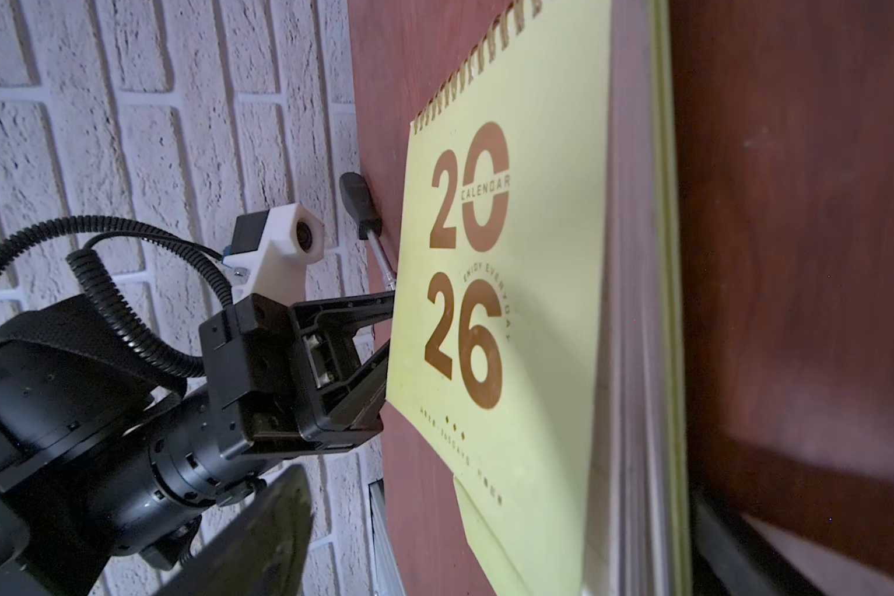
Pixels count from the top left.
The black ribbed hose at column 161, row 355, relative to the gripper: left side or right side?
left
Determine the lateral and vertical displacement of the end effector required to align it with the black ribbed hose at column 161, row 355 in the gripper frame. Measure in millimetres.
left: 170 and down: 42
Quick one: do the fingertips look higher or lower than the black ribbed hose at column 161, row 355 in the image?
lower
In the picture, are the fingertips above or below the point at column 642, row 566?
above
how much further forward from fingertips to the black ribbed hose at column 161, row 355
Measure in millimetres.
97
